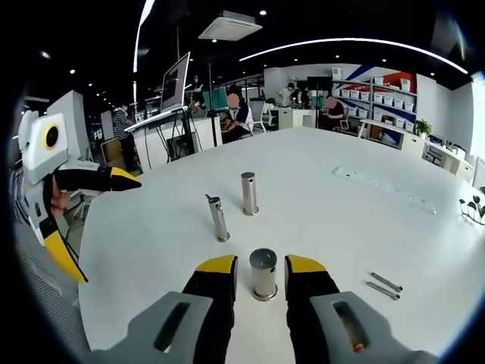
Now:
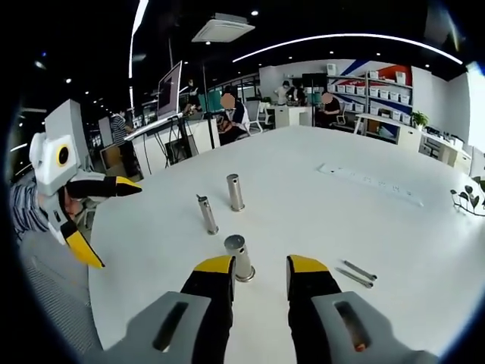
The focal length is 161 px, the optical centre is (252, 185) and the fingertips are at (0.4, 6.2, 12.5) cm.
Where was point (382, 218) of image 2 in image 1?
[400, 226]
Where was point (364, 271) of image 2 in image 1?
[391, 282]
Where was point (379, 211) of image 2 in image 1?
[396, 219]
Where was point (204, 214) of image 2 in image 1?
[214, 218]
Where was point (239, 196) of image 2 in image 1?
[253, 198]
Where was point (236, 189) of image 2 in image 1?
[251, 189]
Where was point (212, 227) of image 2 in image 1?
[223, 233]
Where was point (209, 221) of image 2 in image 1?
[220, 226]
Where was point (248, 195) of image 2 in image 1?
[260, 197]
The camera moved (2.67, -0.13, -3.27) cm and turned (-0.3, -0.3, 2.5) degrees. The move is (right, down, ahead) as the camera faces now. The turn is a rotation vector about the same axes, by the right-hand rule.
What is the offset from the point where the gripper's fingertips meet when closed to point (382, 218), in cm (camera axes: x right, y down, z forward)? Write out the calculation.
Match in image 1: (400, 226)
Lens distortion: too large to triangulate
Depth ≈ 21.0 cm
Right of the camera ≈ 22.9 cm
Down from the camera ≈ 5.8 cm
Offset = (right, down, depth) - fingertips = (22.9, 5.8, 21.0) - (0.4, 6.2, 12.5) = (22.5, -0.4, 8.5) cm
Between the fingers? no
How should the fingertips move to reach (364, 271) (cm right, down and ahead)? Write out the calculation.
Match in image 1: (391, 282)
Lens distortion: too large to triangulate
Depth ≈ 14.2 cm
Right of the camera ≈ 14.0 cm
Down from the camera ≈ 10.6 cm
Offset = (right, down, depth) - fingertips = (14.0, 10.6, 14.2) - (0.4, 6.2, 12.5) = (13.6, 4.4, 1.7) cm
Between the fingers? no
